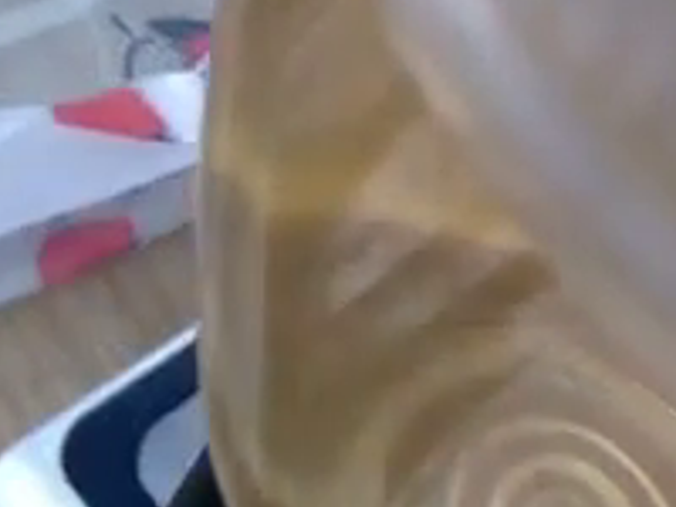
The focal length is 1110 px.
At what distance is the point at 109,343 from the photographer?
321mm

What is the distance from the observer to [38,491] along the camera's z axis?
248 mm

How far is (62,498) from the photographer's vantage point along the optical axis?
0.808 ft

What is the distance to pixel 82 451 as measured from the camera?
0.25 metres

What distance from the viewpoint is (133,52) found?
360 millimetres
